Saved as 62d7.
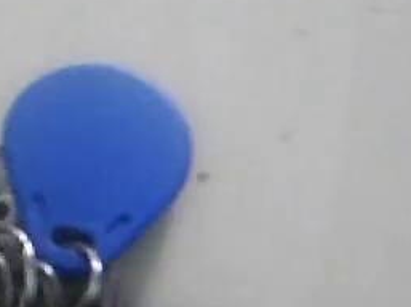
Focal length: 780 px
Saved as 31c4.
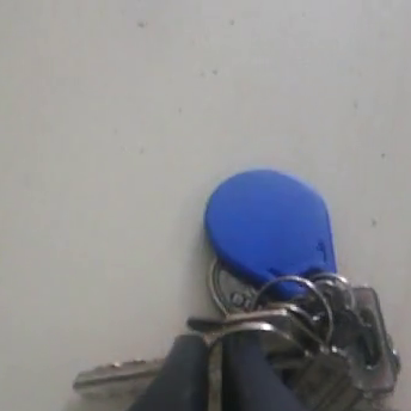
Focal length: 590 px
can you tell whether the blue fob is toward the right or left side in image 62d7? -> Left
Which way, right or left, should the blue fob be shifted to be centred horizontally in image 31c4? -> Left
